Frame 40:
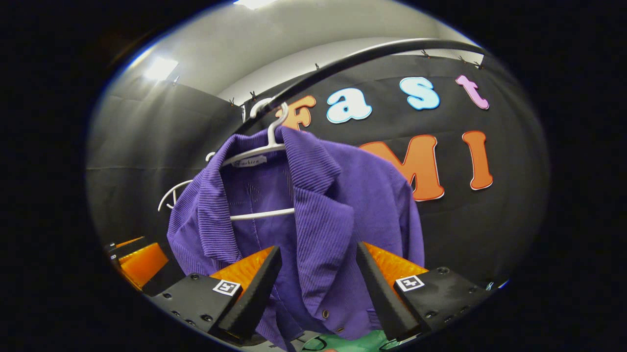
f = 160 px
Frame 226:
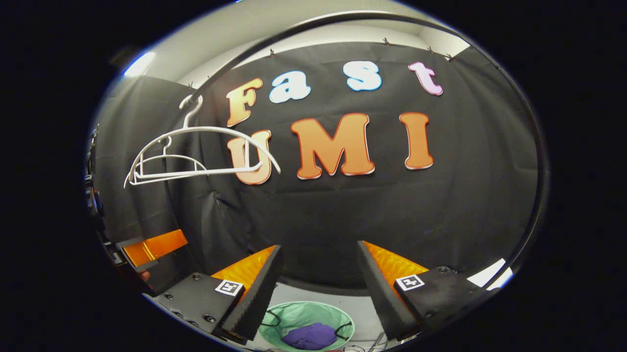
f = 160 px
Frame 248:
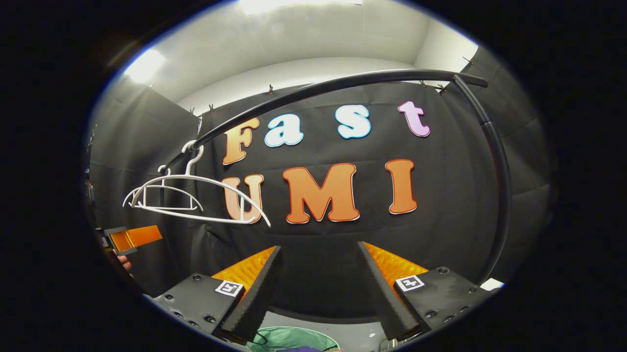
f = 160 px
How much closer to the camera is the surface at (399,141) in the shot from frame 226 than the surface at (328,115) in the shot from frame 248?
0.181 m

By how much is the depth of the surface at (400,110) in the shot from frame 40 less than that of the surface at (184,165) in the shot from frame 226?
0.136 m

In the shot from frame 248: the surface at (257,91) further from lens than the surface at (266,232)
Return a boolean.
true

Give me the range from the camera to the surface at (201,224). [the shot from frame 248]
0.854 m

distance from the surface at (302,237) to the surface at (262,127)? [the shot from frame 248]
0.758 m

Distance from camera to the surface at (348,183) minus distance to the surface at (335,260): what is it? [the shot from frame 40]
0.052 m

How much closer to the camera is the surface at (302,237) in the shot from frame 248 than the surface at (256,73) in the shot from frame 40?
0.735 m

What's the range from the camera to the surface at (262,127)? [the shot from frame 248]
0.879 m

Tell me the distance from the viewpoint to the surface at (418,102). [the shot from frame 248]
0.756 m

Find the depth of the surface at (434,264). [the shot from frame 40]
0.508 m

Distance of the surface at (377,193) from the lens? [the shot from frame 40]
0.222 m

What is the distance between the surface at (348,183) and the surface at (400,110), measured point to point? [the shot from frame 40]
0.642 m

